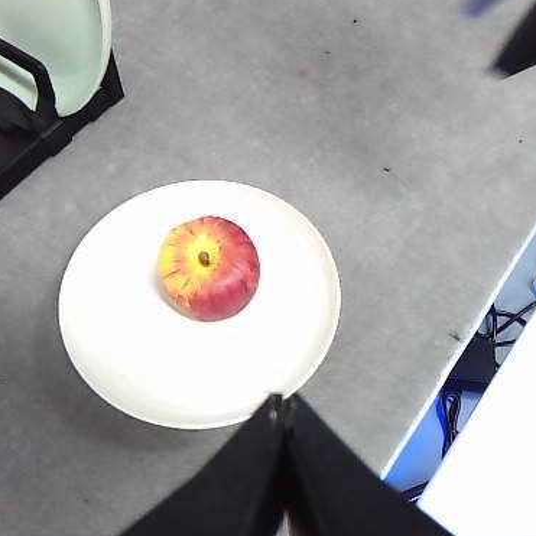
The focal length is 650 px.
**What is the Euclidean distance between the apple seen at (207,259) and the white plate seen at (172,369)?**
Approximately 8.1cm.

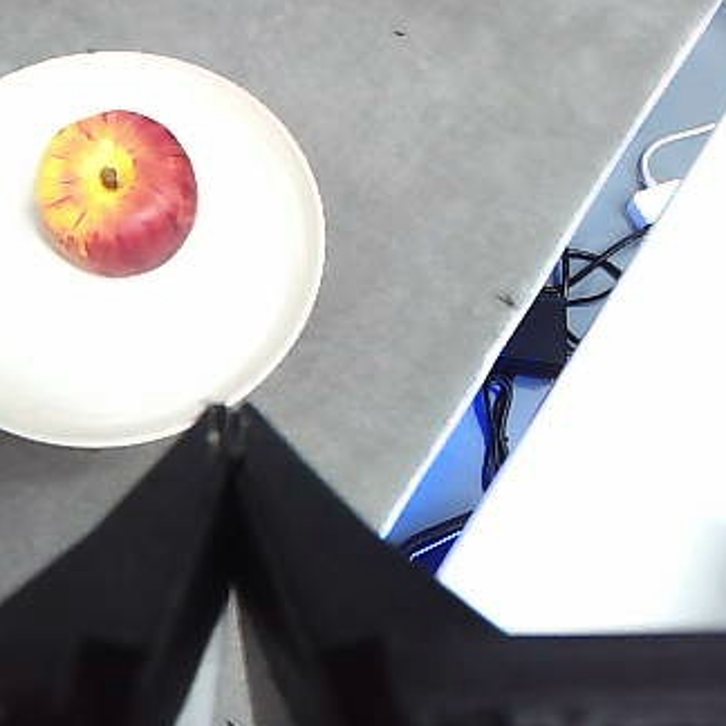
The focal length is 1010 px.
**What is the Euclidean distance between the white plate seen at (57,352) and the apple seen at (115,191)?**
Approximately 7.7cm.

